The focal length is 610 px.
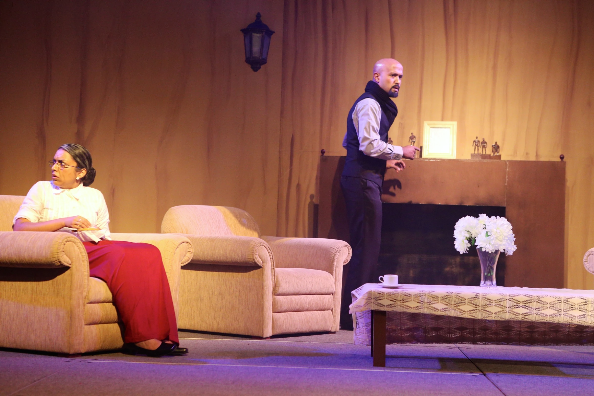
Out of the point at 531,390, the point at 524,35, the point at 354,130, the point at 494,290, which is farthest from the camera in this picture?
the point at 524,35

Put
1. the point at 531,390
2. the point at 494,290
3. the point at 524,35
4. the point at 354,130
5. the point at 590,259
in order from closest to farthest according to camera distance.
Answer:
1. the point at 531,390
2. the point at 494,290
3. the point at 590,259
4. the point at 354,130
5. the point at 524,35

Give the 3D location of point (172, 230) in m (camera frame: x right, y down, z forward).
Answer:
(-0.79, 0.20, 3.84)

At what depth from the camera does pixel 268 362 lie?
271 centimetres

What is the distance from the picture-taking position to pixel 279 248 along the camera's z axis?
410 cm

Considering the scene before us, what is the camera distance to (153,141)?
16.8ft

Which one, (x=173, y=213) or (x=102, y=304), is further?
(x=173, y=213)

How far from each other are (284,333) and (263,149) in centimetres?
197

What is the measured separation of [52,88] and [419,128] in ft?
10.1

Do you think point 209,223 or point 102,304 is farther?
point 209,223

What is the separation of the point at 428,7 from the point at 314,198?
6.08ft

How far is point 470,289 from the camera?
2787mm

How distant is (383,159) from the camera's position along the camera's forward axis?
4254 mm

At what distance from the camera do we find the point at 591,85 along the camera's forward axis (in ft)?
16.3

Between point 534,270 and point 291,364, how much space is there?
2.68 m

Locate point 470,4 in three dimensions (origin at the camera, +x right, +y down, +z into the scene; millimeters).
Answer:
(1436, -1603, 5062)

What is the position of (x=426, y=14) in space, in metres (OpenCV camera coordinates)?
(1.07, -1.53, 5.07)

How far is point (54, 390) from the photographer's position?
2070 mm

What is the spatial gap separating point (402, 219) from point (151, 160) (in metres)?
2.14

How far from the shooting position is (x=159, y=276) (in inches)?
113

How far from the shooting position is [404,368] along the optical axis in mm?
2648

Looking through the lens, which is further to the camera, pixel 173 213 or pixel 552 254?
pixel 552 254

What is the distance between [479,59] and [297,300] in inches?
108
